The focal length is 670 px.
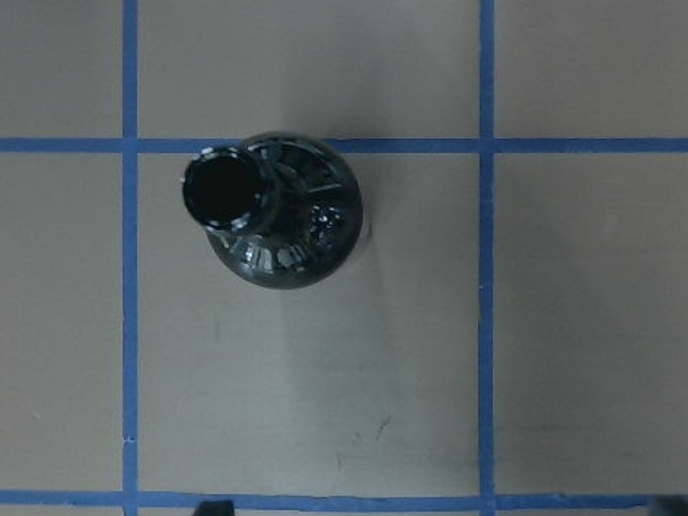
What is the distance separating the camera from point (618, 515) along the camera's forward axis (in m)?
0.441

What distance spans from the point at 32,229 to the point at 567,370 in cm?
37.4

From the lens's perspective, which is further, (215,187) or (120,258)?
(120,258)

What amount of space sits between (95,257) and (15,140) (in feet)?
0.314

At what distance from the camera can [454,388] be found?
0.449 m

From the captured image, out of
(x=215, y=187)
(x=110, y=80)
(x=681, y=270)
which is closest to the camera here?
(x=215, y=187)

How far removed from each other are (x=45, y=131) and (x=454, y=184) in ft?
0.910

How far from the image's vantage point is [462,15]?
449mm

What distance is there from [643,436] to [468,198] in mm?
199

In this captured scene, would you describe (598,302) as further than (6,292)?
No

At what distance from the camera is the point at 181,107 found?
1.519 feet

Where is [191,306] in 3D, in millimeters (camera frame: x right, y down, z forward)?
(-102, 33, 462)

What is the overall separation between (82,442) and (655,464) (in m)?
0.388

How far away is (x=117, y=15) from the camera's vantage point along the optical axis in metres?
0.466

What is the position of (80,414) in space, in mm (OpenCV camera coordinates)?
(-178, 106, 468)

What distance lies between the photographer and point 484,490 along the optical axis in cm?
44.8

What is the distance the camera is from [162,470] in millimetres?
464

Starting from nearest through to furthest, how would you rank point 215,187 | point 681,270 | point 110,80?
point 215,187 < point 681,270 < point 110,80

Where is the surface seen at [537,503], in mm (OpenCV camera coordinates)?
(130, 166, 445)

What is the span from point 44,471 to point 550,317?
1.177ft

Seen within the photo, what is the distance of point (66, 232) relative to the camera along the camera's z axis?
0.469 meters

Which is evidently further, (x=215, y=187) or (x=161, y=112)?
(x=161, y=112)

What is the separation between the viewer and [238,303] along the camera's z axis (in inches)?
18.10
